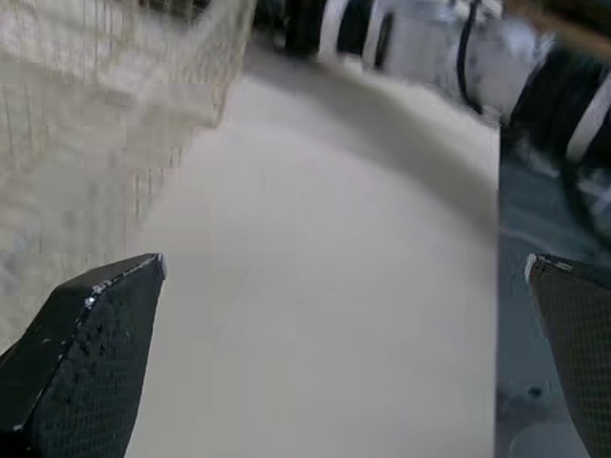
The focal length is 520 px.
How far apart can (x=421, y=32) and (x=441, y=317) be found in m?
0.20

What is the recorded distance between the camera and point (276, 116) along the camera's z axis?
1.095 ft

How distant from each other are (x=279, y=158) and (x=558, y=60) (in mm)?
175

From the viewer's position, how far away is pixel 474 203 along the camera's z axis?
13.21 inches

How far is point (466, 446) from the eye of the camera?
22.0cm

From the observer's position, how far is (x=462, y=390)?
0.24m

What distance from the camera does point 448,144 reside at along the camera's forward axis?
374mm

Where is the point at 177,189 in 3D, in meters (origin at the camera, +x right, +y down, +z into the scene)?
(-0.066, -0.021, 0.268)

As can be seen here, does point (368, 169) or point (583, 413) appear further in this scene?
point (368, 169)

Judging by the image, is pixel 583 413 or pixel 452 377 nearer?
pixel 583 413

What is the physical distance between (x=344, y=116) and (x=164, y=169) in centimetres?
13.9

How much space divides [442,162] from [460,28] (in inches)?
3.44

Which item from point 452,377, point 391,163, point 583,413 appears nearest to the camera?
point 583,413

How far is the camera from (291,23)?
373mm

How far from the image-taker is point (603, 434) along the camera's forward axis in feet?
0.25

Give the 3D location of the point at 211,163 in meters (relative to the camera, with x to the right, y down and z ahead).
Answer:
(-0.052, -0.036, 0.288)

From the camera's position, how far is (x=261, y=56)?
37.3 cm

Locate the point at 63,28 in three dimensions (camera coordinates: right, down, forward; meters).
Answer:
(-0.148, -0.122, 0.314)

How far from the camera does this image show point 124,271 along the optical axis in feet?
0.28

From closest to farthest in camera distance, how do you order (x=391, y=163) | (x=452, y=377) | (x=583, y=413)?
1. (x=583, y=413)
2. (x=452, y=377)
3. (x=391, y=163)

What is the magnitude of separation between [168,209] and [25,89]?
0.10 meters

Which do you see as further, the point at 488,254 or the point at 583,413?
the point at 488,254

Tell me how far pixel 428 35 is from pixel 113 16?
208mm
